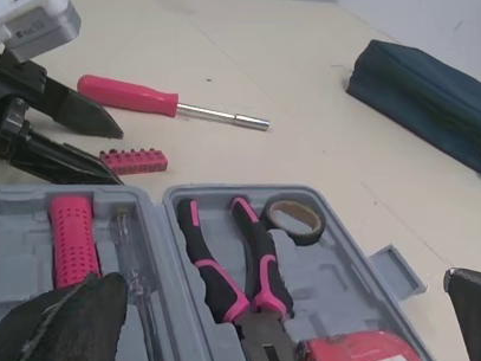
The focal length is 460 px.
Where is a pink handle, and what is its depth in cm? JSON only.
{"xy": [108, 92], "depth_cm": 38.5}
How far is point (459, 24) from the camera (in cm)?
71.8
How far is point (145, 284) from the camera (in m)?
0.242
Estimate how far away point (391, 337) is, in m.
0.244
